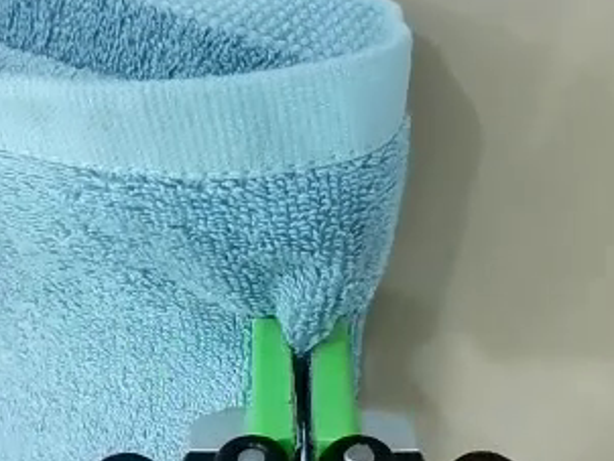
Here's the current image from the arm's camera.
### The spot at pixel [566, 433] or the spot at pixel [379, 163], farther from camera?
spot at pixel [566, 433]

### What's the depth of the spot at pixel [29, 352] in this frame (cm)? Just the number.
17.4

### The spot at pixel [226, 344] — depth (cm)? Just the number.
15.5

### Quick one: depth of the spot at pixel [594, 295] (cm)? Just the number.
14.9

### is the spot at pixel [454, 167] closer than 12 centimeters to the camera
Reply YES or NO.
NO.

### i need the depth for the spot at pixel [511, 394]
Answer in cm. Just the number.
16.1

